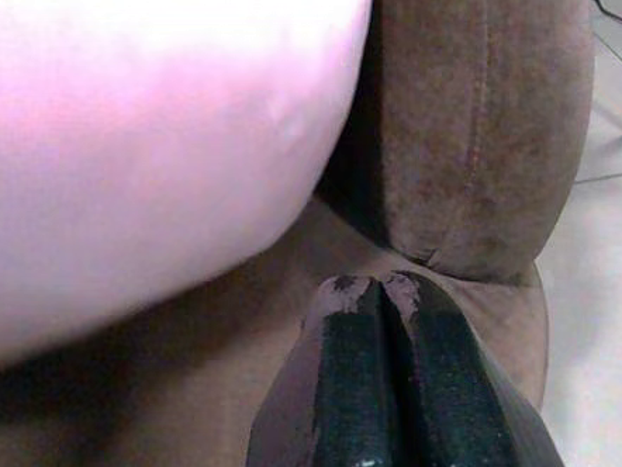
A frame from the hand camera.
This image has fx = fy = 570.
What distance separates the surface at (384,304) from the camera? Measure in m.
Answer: ~0.081 m
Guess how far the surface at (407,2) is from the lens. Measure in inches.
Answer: ~13.8 in
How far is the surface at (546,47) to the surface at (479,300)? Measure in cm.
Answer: ~17.8 cm
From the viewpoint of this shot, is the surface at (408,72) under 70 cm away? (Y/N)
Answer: Y
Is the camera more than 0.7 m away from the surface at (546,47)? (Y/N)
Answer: N
